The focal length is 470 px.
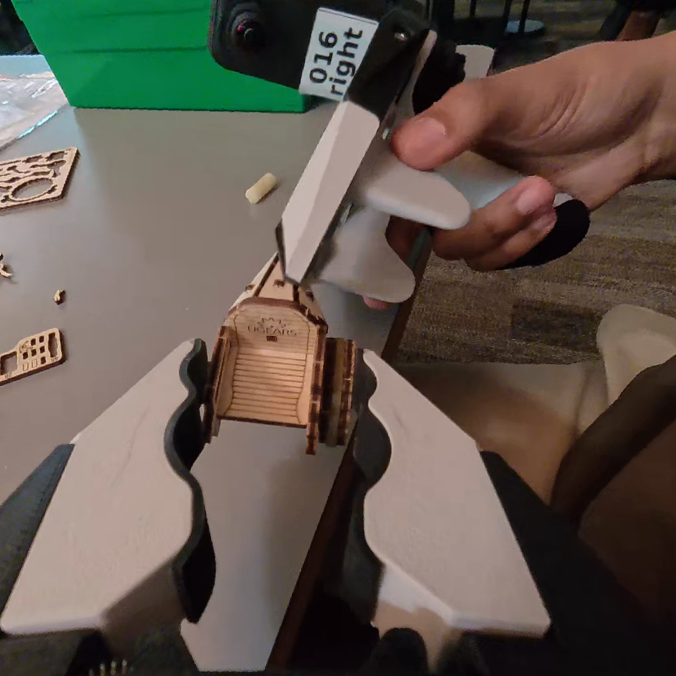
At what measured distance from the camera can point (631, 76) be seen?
8.68 inches

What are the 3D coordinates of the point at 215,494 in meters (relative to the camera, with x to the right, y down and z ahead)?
(-0.049, 0.063, 0.175)

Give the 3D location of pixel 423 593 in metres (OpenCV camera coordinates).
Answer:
(0.012, 0.036, 0.064)

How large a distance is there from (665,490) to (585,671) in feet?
0.391

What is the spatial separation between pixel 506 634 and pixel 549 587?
1.1 cm

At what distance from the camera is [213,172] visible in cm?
37.0

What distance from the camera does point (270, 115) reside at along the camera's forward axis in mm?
437

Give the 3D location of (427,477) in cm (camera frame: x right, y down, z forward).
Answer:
(1.6, 2.6, 8.5)

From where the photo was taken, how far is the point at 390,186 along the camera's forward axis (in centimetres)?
17.2

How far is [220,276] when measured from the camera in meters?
0.276

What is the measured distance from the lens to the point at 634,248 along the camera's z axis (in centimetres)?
144.6

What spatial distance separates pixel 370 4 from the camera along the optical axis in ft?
0.793

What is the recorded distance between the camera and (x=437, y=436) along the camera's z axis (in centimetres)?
9.7

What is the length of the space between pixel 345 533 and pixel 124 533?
0.394 feet

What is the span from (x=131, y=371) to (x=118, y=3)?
1.151 ft

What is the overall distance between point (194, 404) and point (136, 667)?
5.4 centimetres

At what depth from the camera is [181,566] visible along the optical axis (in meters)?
0.064
